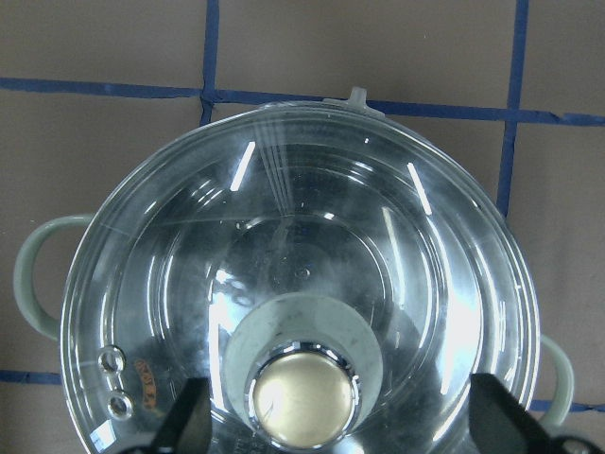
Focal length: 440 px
Quick one: depth of the spot at (330, 93)?
13.3 inches
Which sits in front relative to the camera, the spot at (111, 347) or the spot at (320, 396)?
The spot at (320, 396)
Let me know the depth of the spot at (245, 416).
7.3 inches
With the spot at (432, 282) as zero, what's the depth of the spot at (329, 16)?
3.7 inches
Any idea how far the spot at (320, 396) is from the spot at (245, 416)?
1.7 inches
What is the distance between the camera and the spot at (485, 376)?
5.5 inches
Estimate how far the spot at (111, 347) lies from the spot at (329, 16) in the physical scene.
10.8 inches
